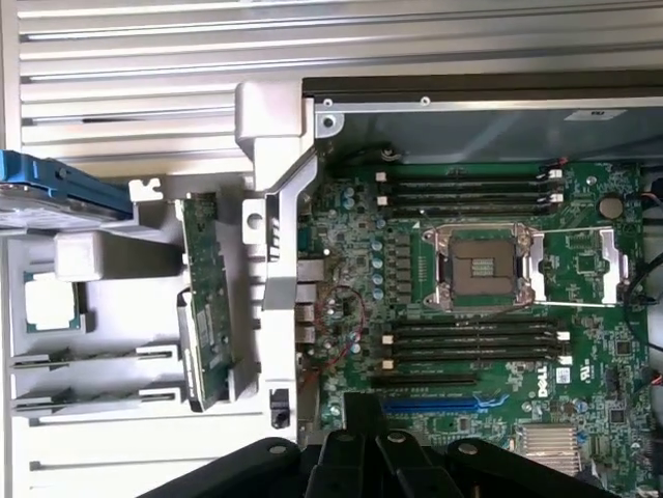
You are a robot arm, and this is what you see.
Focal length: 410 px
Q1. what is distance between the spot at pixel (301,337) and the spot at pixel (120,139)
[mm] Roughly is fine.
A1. 253 millimetres

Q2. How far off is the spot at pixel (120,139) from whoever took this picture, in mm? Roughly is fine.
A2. 383 millimetres

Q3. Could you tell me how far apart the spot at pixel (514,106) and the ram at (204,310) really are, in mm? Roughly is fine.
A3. 242 millimetres

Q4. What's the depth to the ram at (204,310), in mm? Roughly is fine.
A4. 304 millimetres

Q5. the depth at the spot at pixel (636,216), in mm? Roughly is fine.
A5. 355 millimetres

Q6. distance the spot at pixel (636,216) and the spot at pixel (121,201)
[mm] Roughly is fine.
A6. 438 millimetres

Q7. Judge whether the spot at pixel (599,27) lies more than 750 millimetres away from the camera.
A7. no

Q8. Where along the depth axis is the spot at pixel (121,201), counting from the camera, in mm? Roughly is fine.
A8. 324 millimetres

